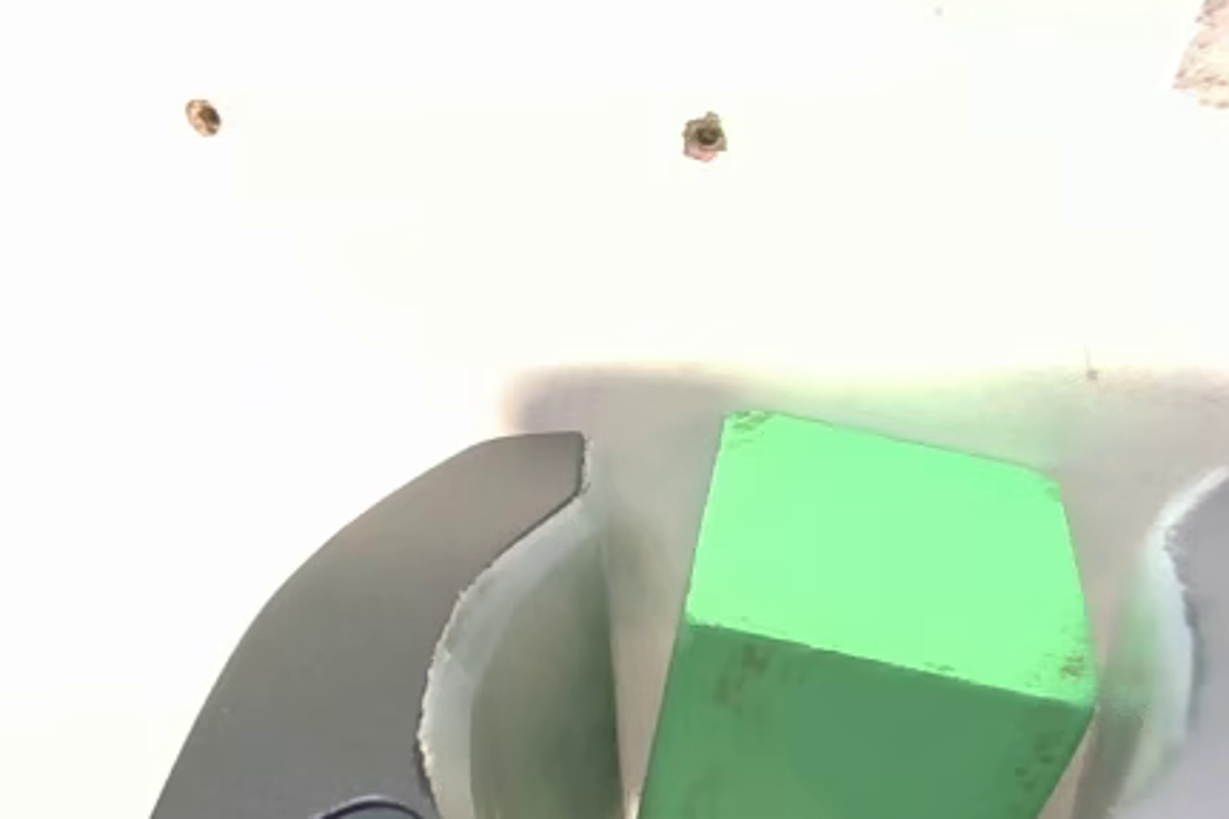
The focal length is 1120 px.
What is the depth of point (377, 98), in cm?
12.4
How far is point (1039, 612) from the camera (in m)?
0.111
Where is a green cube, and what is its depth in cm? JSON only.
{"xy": [879, 674], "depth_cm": 10.5}
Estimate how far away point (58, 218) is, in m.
0.143
